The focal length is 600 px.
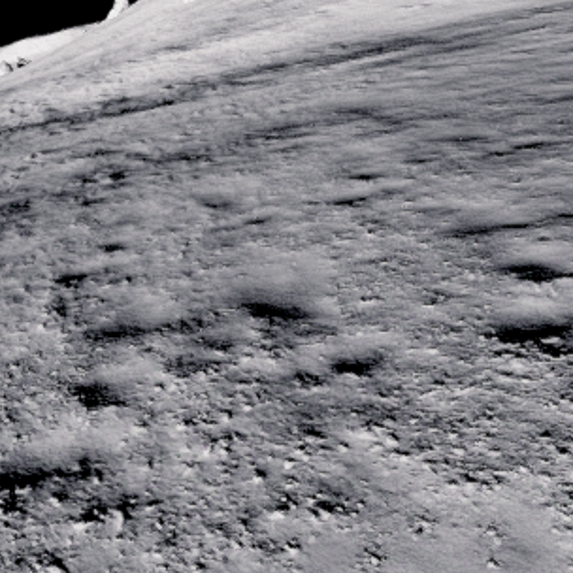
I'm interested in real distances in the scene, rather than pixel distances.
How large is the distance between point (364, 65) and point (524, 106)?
419 inches

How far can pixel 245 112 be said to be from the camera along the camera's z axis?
57.9 ft

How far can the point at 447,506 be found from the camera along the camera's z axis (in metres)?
3.74

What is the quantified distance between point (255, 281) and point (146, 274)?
1.73 m

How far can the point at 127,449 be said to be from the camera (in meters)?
4.64

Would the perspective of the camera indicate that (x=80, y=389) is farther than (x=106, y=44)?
No

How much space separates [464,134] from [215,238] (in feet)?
16.0

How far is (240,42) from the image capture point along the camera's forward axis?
37.7 m

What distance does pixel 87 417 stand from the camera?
5107 millimetres

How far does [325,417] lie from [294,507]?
85 cm

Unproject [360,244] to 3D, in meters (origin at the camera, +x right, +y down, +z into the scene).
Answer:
(0.83, -0.53, 7.31)

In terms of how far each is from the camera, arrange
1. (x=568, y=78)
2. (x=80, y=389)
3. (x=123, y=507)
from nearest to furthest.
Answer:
(x=123, y=507)
(x=80, y=389)
(x=568, y=78)

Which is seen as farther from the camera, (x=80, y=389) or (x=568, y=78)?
(x=568, y=78)

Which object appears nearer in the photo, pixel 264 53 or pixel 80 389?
pixel 80 389

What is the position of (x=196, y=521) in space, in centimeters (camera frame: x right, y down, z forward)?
(-59, 146, 391)

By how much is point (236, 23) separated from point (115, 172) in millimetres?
34996

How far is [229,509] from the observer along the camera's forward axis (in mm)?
3954

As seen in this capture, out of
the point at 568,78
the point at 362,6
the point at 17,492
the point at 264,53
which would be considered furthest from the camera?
the point at 362,6

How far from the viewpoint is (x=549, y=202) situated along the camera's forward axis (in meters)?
7.34

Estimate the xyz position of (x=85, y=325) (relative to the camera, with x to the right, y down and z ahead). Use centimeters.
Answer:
(-233, 44, 675)

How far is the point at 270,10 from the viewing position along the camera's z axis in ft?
147

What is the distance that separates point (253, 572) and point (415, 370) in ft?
6.74

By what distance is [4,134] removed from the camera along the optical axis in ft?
91.0
